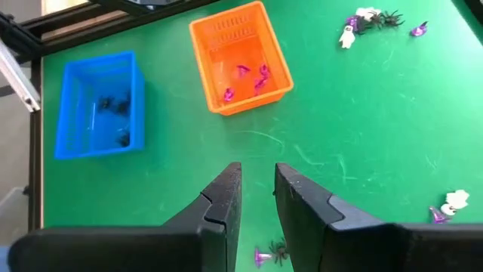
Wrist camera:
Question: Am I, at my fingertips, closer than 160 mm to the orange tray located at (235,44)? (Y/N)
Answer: N

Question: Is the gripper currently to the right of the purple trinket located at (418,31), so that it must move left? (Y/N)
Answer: N

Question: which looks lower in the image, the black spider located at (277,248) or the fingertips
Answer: the black spider located at (277,248)

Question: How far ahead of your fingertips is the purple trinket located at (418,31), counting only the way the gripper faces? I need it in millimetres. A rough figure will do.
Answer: 308

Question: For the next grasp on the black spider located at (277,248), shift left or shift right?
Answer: right

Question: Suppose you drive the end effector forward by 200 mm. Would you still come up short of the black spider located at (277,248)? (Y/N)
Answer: N

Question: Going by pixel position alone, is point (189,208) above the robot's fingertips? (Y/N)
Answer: N

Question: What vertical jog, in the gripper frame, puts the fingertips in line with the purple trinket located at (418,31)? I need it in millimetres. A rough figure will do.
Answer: up 74

